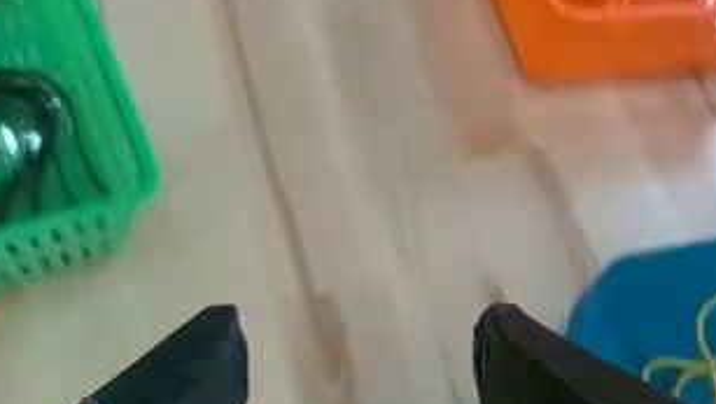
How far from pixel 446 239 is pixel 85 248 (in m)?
0.138

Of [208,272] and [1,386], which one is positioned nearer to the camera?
[1,386]

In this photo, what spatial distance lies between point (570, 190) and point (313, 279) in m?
0.118

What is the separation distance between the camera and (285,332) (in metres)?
0.273

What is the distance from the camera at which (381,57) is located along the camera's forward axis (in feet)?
1.134

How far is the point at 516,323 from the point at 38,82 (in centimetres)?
25.8

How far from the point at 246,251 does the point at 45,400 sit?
0.088 metres

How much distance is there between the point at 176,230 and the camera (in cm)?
28.6

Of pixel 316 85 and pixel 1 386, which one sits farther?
pixel 316 85

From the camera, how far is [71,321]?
26.1cm

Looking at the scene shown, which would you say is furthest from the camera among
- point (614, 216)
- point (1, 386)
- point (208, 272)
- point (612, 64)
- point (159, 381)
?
point (612, 64)

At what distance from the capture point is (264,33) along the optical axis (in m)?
0.340

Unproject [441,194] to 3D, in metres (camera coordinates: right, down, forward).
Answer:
(0.034, -0.003, 0.314)

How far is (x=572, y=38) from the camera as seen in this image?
1.038 feet

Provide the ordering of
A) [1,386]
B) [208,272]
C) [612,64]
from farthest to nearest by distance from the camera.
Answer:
1. [612,64]
2. [208,272]
3. [1,386]

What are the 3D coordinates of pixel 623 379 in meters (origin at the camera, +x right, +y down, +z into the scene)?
(0.028, 0.019, 0.083)

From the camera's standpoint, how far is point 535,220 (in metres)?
0.316

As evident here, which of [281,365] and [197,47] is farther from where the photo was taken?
[197,47]

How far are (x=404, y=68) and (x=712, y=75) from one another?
151 mm

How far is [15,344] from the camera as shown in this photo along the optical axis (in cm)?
25.3

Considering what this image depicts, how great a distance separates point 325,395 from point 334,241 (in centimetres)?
6.1

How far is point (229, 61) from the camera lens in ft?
1.081

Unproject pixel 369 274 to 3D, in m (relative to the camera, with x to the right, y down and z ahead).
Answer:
(0.004, 0.028, 0.291)
